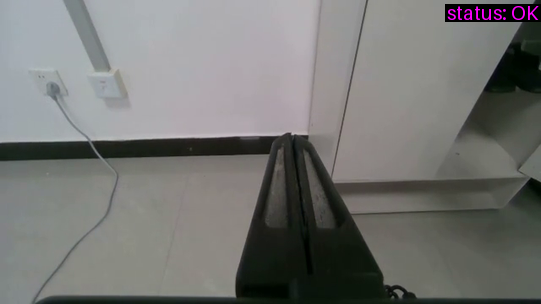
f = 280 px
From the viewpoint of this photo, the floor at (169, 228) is 741 millimetres away.
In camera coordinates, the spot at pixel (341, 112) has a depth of 544 millimetres.
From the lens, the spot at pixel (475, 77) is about 507 millimetres away.
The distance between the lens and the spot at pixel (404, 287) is 639 millimetres.
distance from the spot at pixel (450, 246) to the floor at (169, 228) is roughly 747 millimetres
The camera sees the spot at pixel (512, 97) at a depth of 701 millimetres.
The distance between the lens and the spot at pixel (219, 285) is 635 millimetres.
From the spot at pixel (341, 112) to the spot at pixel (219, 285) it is 469 millimetres.
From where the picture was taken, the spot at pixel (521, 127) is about 685 millimetres away.
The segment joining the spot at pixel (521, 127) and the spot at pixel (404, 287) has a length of 498 millimetres.
